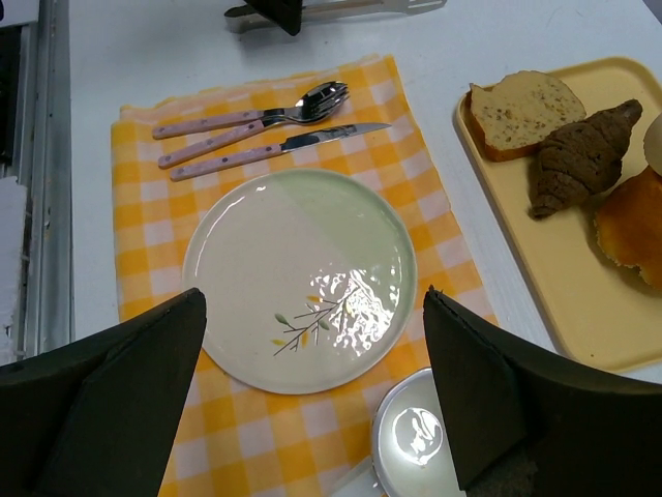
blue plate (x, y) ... Blue plate not found
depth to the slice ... 0.40 m
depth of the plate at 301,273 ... 0.37 m
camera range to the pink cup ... No pink cup in view
